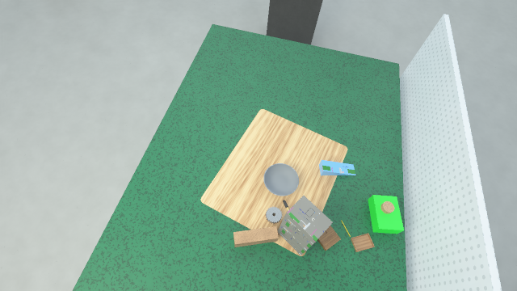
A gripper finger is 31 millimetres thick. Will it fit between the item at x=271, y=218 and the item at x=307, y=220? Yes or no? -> No
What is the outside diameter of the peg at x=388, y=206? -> 39 millimetres
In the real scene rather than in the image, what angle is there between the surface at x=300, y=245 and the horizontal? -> 90°
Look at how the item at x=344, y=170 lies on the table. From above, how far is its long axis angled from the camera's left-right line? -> 2°
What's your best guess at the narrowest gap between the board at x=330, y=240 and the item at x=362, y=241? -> 39 millimetres
